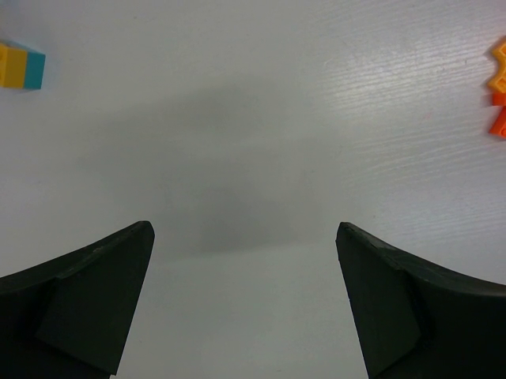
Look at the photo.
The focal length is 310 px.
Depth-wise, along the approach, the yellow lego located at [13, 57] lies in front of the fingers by 0.158 metres.
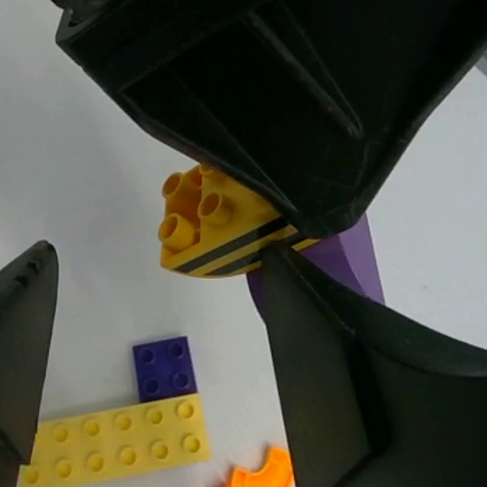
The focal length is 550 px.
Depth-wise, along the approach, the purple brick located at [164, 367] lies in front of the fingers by 0.038 metres.
